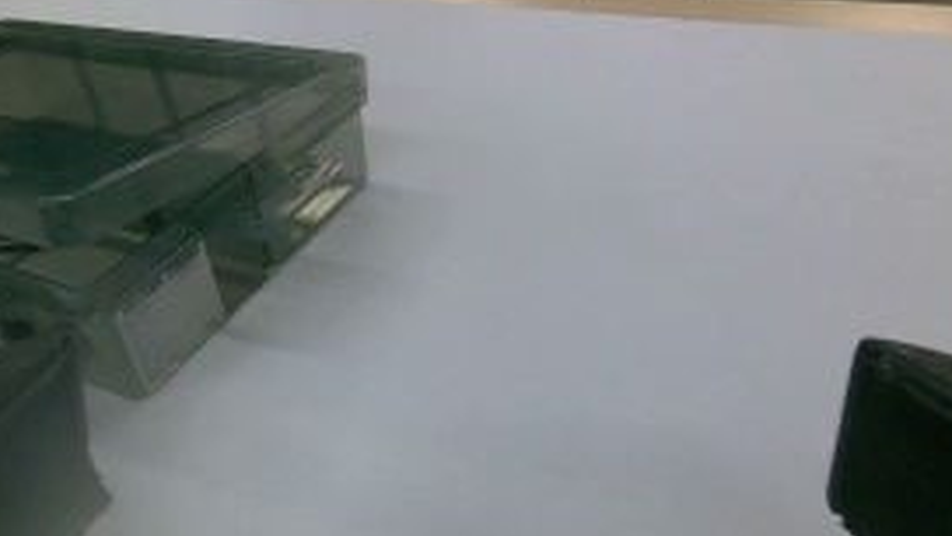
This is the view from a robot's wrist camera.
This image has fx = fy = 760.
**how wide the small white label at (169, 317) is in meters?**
About 0.033 m

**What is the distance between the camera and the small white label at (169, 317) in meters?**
About 0.206 m

